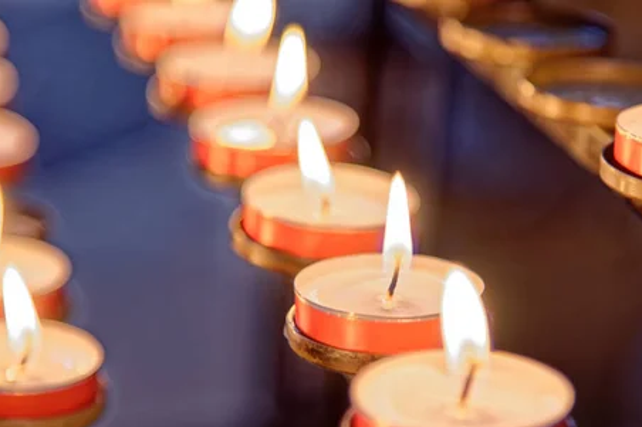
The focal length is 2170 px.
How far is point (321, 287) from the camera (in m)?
0.44
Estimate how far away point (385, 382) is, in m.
0.39
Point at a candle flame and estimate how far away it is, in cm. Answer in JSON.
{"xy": [463, 325], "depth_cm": 38.5}
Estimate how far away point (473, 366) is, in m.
0.39
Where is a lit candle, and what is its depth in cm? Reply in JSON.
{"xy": [462, 402], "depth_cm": 38.6}
